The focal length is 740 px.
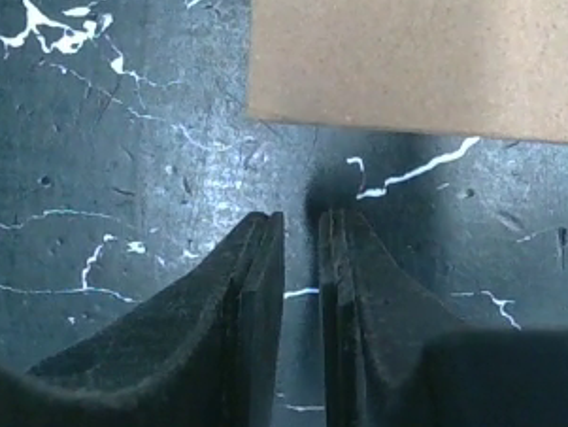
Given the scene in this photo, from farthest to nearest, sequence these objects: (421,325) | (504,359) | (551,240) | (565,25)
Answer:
(551,240) > (565,25) > (421,325) > (504,359)

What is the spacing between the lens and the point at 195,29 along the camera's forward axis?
17.4cm

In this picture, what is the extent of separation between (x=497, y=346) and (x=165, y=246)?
0.153 m

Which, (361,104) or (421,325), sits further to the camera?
(361,104)

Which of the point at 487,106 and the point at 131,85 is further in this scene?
the point at 131,85

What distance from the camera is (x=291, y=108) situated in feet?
0.400

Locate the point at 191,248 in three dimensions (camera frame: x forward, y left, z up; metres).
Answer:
(0.184, 0.022, -0.008)

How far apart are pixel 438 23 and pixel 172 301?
0.059 m

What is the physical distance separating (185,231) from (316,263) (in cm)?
3.3

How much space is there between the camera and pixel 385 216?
0.570ft

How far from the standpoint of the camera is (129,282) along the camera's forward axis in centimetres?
18.8

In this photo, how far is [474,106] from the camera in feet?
0.384

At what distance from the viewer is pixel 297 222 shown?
17.9cm

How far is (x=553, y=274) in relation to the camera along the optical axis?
170mm

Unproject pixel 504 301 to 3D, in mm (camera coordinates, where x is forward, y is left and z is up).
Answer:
(173, -52, -20)

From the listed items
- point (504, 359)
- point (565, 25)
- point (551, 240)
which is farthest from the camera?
point (551, 240)

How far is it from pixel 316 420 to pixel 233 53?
9.1cm

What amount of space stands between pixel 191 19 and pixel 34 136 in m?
0.049

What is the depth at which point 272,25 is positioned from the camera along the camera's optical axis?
11.9 cm

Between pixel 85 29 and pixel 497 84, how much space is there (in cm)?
10.6

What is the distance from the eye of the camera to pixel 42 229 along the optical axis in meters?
0.190

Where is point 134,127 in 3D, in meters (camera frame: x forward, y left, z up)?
(0.181, 0.036, 0.021)
